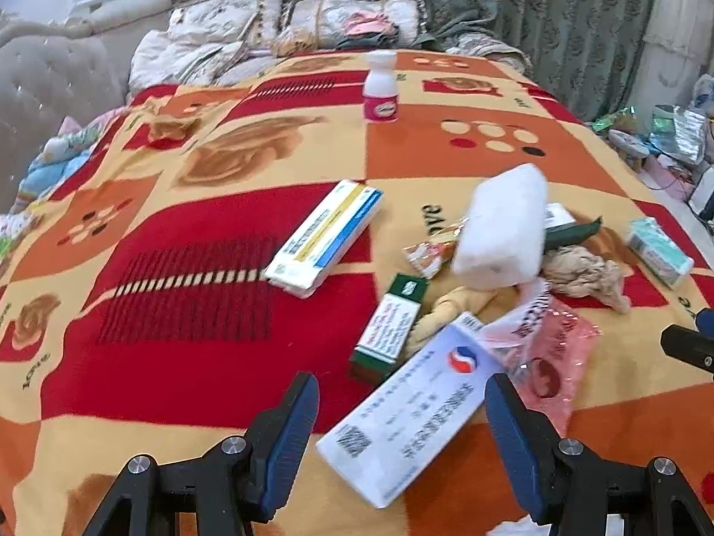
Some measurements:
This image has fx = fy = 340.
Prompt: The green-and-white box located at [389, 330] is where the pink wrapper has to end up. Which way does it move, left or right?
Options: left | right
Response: left

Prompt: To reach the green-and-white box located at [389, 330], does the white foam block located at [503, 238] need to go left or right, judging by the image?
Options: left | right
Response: left

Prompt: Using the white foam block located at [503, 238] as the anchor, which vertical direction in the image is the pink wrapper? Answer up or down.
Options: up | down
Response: down

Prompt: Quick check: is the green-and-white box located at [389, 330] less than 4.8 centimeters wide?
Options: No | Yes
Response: Yes

